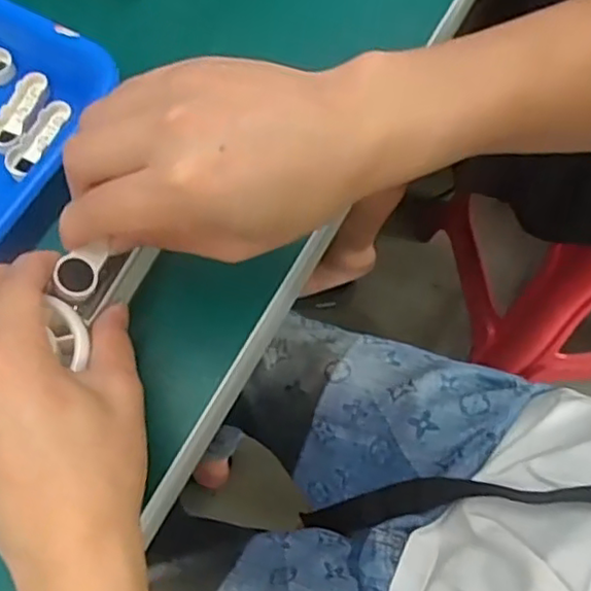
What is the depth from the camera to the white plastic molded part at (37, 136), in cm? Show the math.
Edges: (67, 104), (9, 172)
Physical size across the line of sight ≈ 5.0 cm
Size in pixels = √((67 - 9)² + (172 - 104)²) = 89 px
Focal length ≈ 650 px
Depth = focal length · physical size / size in pixels = 650 · 5.0 / 89 = 36.5 cm
